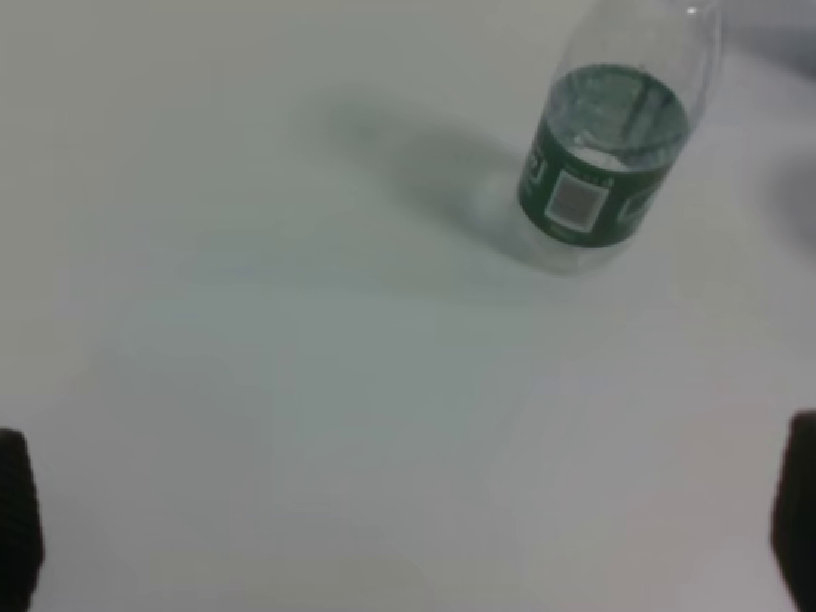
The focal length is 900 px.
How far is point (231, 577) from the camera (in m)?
0.35
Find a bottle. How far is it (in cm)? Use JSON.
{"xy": [632, 88], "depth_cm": 34.8}
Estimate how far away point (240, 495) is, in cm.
36.7
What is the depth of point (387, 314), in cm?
41.9
